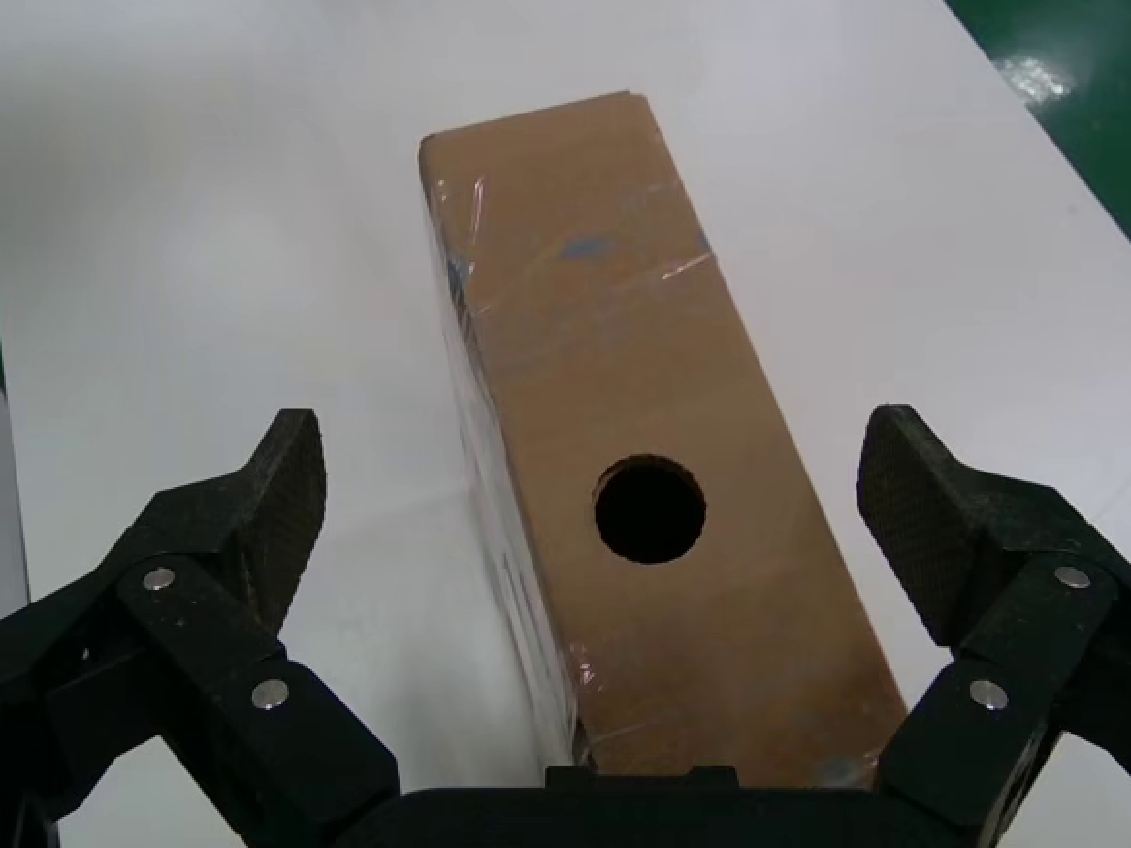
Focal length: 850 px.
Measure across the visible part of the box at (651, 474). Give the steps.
Actual span ≈ 13.2 cm
Opposite edges: (547, 108), (735, 767)
Span in pixels = √((735 - 547)² + (767 - 108)²) = 685 px
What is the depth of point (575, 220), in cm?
17.1
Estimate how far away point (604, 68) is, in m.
0.481
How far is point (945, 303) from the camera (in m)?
0.419
